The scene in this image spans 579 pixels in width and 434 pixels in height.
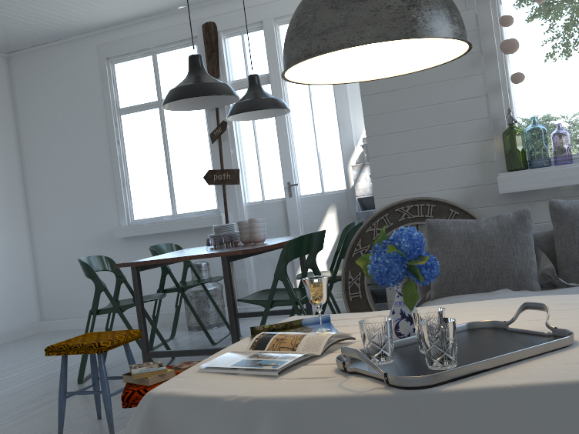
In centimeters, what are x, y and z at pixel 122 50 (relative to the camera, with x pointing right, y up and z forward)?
(-204, 203, 830)

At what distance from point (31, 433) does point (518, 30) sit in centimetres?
405

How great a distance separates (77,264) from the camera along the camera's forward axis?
28.6 ft

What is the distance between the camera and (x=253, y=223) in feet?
18.2

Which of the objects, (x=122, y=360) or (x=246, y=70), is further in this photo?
(x=246, y=70)

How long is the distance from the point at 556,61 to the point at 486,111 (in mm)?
536

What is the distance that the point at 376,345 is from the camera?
1820mm

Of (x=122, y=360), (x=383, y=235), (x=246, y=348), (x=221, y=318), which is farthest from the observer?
(x=221, y=318)

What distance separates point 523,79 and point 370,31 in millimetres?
2831

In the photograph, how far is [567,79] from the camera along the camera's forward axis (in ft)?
14.5

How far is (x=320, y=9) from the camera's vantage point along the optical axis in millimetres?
1948

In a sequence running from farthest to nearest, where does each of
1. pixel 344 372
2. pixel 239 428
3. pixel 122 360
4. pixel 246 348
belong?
pixel 122 360, pixel 246 348, pixel 344 372, pixel 239 428

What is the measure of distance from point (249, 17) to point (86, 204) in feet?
10.2

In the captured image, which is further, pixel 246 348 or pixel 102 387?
pixel 102 387

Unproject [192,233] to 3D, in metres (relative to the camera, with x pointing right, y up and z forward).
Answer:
(-1.15, -0.20, 8.10)

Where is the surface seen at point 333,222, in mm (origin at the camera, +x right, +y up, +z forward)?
(486, -63, 7500)

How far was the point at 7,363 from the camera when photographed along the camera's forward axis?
686 cm

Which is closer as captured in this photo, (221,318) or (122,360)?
(122,360)

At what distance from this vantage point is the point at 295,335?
2.19m

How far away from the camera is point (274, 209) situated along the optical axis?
7744 mm

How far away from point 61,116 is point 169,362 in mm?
4266

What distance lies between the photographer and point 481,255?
3.98m

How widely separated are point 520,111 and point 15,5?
17.6 feet
